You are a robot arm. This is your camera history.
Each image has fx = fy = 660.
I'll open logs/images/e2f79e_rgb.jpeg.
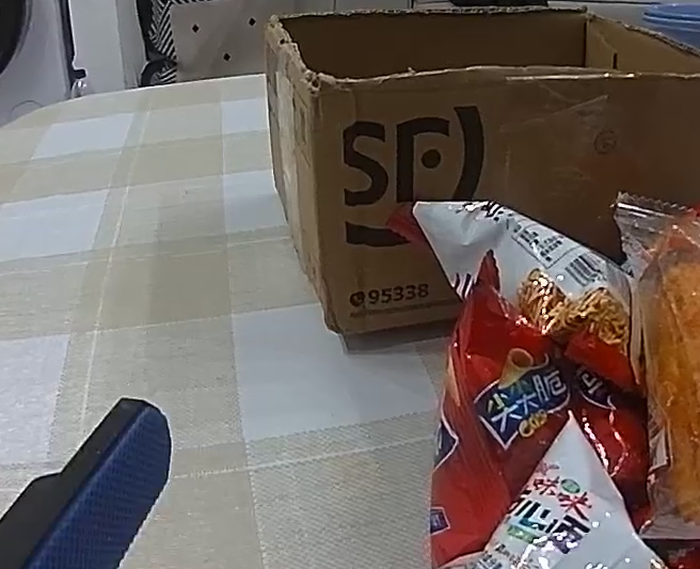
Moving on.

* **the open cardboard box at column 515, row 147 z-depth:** 275 mm.
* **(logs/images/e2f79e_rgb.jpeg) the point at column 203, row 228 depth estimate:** 422 mm.
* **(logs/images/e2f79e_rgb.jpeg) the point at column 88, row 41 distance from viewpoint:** 1881 mm.
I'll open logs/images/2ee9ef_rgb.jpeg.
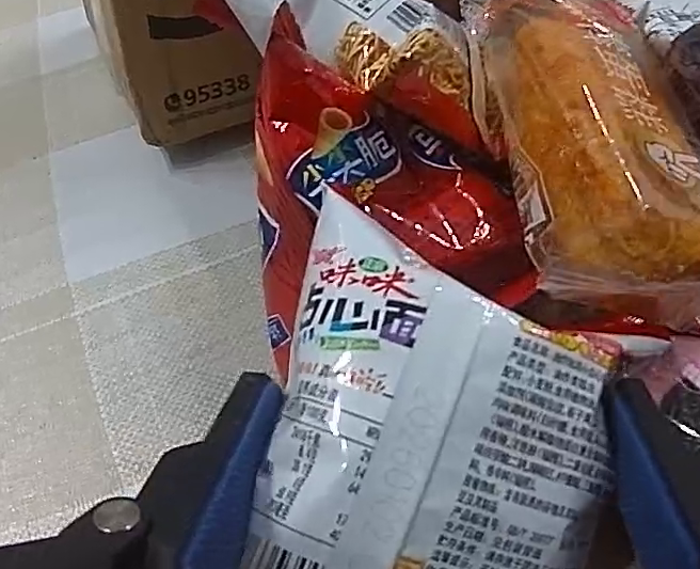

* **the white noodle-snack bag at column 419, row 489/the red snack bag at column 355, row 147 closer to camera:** The white noodle-snack bag.
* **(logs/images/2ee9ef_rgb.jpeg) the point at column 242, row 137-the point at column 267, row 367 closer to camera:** The point at column 267, row 367.
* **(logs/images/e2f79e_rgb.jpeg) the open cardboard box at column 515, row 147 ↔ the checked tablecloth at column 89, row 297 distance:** 249 mm.
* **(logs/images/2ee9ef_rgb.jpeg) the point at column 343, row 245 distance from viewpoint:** 120 mm.
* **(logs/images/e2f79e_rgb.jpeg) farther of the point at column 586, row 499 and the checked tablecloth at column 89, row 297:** The checked tablecloth at column 89, row 297.
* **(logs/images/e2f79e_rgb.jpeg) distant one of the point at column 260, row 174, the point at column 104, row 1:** The point at column 104, row 1.
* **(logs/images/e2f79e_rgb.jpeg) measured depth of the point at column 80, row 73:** 1929 mm.
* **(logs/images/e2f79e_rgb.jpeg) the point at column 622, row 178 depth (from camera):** 298 mm.
